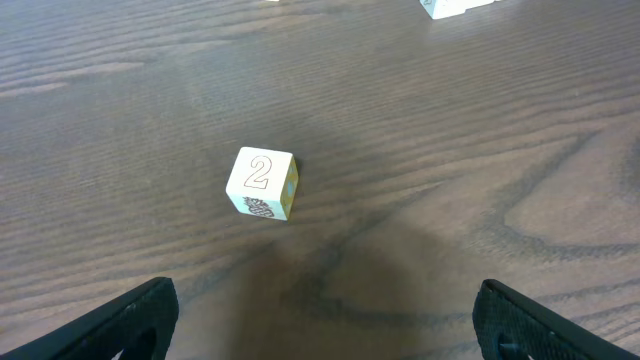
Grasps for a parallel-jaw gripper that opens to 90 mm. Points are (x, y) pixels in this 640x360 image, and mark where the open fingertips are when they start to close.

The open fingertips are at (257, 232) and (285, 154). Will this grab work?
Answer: Yes

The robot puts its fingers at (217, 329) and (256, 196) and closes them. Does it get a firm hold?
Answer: No

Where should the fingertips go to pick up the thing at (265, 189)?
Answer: [[201, 209], [332, 173]]

